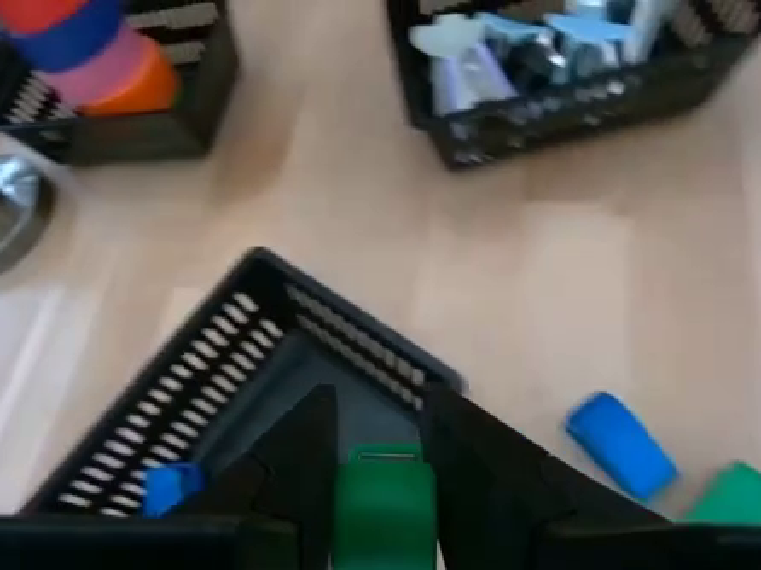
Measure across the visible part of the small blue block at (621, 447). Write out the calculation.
Actual size ≈ 2.0 cm
Opposite edges: (602, 467), (642, 427)
Size in the image = √((642 - 602)² + (467 - 427)²) = 57 px
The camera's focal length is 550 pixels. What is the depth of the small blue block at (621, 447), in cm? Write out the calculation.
Depth = focal length · actual size / size in the image = 550 · 2.0 / 57 = 19.3 cm
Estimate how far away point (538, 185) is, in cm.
28.0
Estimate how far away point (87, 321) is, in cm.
32.9
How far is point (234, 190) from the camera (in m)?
0.341
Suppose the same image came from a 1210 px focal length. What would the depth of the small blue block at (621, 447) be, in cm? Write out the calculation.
Depth = focal length · actual size / size in the image = 1210 · 2.0 / 57 = 42.5 cm
